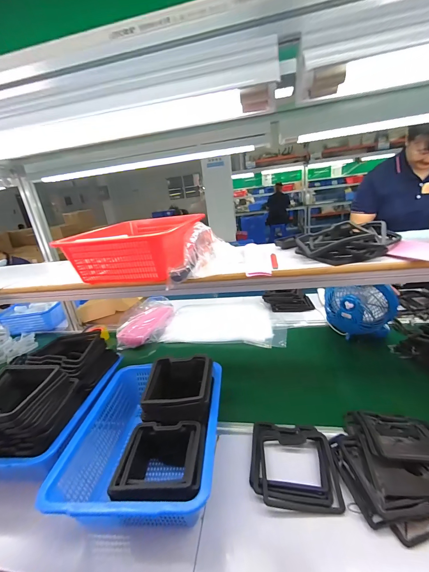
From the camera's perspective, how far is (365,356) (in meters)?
0.984

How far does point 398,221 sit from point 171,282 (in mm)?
1184

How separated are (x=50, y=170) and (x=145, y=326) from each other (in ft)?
2.397

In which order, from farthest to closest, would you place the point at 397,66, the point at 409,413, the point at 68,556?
the point at 397,66
the point at 409,413
the point at 68,556

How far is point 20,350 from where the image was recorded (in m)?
1.130

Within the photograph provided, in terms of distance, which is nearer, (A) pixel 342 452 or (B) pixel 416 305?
(A) pixel 342 452

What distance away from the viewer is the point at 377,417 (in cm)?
63.0

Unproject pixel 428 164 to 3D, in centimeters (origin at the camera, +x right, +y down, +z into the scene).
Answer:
(84.4, -47.4, 108.2)

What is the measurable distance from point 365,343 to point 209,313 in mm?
674

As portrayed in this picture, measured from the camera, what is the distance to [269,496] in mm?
483

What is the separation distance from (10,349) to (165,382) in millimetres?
867

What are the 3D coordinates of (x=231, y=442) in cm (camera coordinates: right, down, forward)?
(3.9, 37.2, 61.6)

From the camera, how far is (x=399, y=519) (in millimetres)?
445

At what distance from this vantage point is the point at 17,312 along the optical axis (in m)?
1.345

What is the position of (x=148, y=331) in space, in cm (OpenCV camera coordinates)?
(-28.8, 20.0, 114.7)

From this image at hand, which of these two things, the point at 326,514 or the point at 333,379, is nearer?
the point at 326,514

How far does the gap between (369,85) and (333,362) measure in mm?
1343

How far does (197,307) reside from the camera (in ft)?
4.523

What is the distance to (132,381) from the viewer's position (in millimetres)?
756

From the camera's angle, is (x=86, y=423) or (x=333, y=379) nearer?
(x=86, y=423)

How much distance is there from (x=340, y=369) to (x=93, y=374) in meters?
0.899

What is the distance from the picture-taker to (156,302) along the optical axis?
1397mm

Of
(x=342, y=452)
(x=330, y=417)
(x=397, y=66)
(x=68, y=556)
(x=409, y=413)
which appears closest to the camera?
(x=342, y=452)
